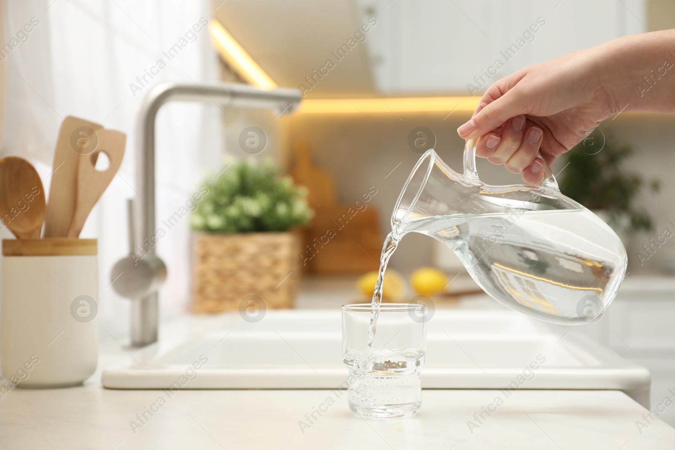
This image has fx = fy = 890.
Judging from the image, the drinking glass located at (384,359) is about 96 mm long.
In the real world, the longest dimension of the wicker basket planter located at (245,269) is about 168 mm.
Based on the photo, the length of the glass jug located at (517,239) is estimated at 200 mm.
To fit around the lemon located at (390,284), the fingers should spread 55 mm.
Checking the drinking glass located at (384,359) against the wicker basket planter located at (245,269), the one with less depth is the drinking glass.
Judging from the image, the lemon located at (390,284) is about 88 mm long.
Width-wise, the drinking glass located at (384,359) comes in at 67 mm.
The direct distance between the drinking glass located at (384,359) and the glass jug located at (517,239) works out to 150 mm.
